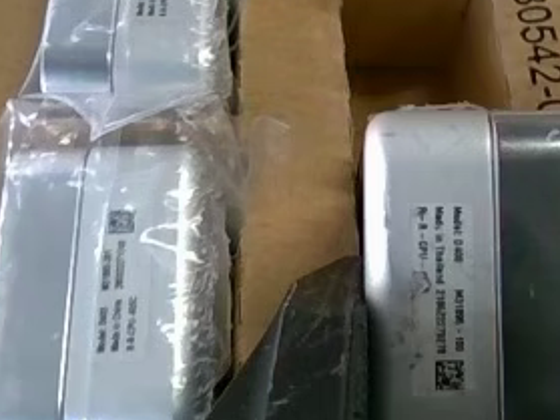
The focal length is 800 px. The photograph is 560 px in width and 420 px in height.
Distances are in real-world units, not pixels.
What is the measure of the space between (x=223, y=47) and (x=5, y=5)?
0.134ft

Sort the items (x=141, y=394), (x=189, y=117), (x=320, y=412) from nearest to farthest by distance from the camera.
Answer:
(x=320, y=412) → (x=141, y=394) → (x=189, y=117)

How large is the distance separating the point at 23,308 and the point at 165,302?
1.7 centimetres

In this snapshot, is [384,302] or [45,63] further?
[45,63]

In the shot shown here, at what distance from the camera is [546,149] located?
0.083m

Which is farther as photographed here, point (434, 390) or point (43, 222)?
point (43, 222)

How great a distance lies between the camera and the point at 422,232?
8.2 centimetres

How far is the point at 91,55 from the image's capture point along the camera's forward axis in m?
0.122

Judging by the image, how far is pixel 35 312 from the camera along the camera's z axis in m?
0.098

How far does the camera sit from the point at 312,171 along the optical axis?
0.119 metres

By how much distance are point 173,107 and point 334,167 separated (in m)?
0.025

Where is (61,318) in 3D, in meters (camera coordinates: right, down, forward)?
(-0.026, 0.013, 0.098)

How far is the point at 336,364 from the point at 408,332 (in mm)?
12

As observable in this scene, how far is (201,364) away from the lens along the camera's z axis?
0.096 m

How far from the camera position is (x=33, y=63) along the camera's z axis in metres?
0.128

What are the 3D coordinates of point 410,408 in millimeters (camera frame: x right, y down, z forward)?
(13, 20, 79)

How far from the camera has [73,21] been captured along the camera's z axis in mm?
126

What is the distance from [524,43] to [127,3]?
2.65 inches

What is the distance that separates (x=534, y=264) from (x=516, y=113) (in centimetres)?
1.8

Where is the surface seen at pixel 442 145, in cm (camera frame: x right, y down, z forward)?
(1.8, -0.7, 8.5)

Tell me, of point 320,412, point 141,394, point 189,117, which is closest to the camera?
point 320,412

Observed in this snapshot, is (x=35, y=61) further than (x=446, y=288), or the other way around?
(x=35, y=61)

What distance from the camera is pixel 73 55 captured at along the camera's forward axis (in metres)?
0.122
